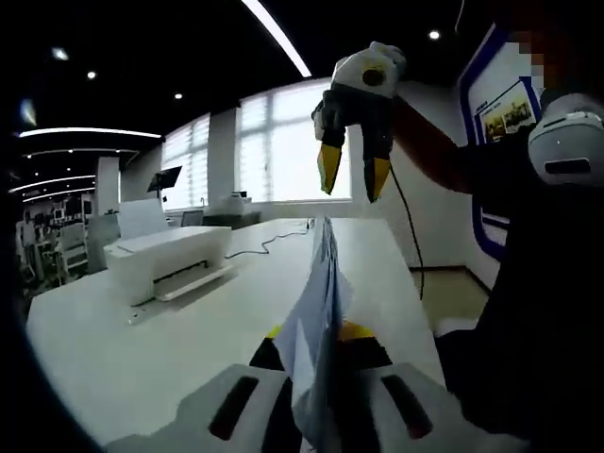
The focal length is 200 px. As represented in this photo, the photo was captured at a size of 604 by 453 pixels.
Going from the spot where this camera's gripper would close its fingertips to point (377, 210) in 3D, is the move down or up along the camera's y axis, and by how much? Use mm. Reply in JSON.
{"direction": "up", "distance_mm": 249}

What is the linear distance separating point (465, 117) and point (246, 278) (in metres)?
2.924

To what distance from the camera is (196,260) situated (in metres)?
0.562

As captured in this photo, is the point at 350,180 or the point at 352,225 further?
the point at 350,180

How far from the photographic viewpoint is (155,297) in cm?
37.6

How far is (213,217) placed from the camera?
8.010 ft

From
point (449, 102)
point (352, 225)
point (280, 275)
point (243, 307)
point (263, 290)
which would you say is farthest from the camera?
point (449, 102)

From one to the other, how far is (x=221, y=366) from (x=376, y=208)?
2.405 metres

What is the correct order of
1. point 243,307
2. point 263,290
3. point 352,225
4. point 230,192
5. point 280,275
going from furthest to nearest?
1. point 230,192
2. point 352,225
3. point 280,275
4. point 263,290
5. point 243,307

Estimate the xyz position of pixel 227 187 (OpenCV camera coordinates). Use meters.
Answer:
(-1.388, -0.624, 2.893)

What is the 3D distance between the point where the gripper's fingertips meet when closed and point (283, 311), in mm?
299

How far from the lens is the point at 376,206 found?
2402mm

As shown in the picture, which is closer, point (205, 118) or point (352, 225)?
point (352, 225)

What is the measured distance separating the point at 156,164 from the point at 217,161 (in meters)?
2.282

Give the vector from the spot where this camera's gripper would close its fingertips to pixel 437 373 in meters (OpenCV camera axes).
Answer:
(0.169, 0.150, 0.053)

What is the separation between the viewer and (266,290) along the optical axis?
48.9cm

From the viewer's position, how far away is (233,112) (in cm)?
270.9

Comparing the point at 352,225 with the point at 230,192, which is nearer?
the point at 352,225

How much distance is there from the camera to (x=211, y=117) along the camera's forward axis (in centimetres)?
283.6

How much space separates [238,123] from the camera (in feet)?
8.977

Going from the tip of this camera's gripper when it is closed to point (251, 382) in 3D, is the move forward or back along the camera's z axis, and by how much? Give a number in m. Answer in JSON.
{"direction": "back", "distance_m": 0.075}

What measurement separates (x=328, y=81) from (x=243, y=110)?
1.431 meters

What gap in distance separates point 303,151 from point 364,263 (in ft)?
7.360

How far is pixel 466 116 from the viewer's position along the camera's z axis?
1.703 meters

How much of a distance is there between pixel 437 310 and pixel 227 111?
3.972 meters

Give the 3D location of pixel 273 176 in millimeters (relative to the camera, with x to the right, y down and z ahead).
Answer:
(-601, -720, 2718)

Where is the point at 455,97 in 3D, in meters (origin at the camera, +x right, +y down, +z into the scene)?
(1.949, -1.801, 1.808)
